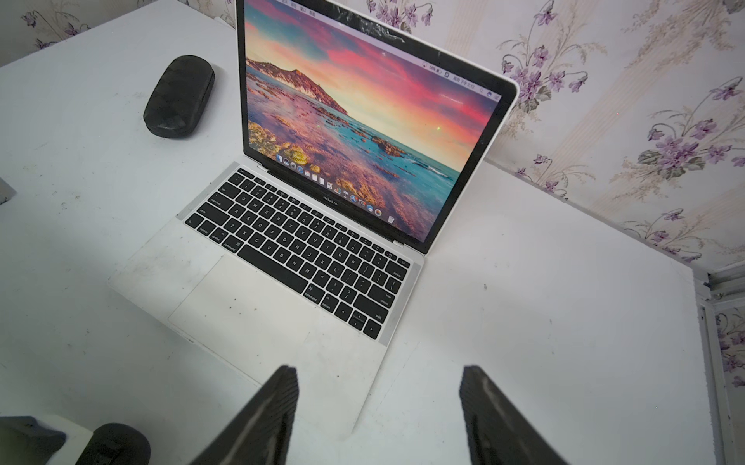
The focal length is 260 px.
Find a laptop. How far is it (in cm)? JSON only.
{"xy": [280, 270], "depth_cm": 31.9}
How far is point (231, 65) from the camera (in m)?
0.49
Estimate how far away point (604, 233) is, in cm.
42.0
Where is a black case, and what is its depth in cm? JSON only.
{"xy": [179, 97], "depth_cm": 38.9}
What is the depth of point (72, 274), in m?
0.29
